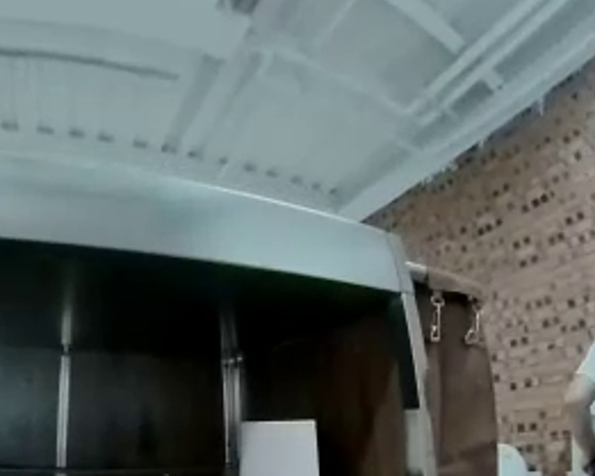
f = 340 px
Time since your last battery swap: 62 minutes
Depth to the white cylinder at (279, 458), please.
1.0 ft.

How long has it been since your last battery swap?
It has been 62 minutes since my last battery swap.

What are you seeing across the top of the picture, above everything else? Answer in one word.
Ceiling

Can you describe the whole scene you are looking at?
I am looking up at a large grey-framed unit with a dark, mostly empty interior and a brown fabric piece hanging from metal clips on its right side. Behind it are a patterned brick wall and a pale ceiling with beams and pipes. Part of a person shows at the right edge, and a plain white flat-faced item stands inside the unit near the bottom.

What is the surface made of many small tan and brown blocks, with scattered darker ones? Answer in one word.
Wall

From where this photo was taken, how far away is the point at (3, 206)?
0.6 ft.

